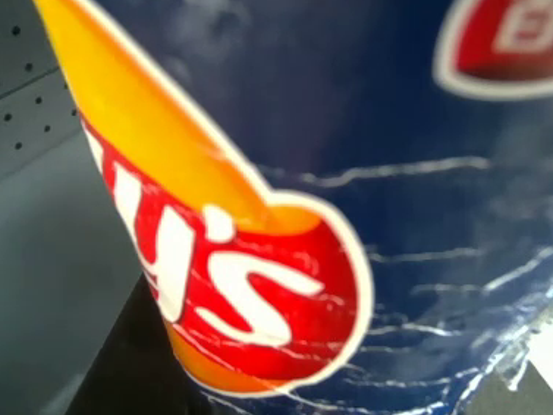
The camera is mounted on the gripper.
camera range to pixel [144, 374] = 7.5 centimeters
pixel [15, 128] range from camera = 32.0 centimeters
closest between pixel [35, 159] and pixel [150, 377] = pixel [150, 377]
lens-to-pixel [44, 115] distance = 33.4 centimeters
pixel [19, 112] z-depth = 31.7 centimeters
viewer distance to pixel [41, 94] = 32.5 centimeters
Euclidean pixel [15, 128]–pixel [44, 115] = 2.3 centimeters
pixel [41, 94]–pixel [35, 159] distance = 4.8 centimeters
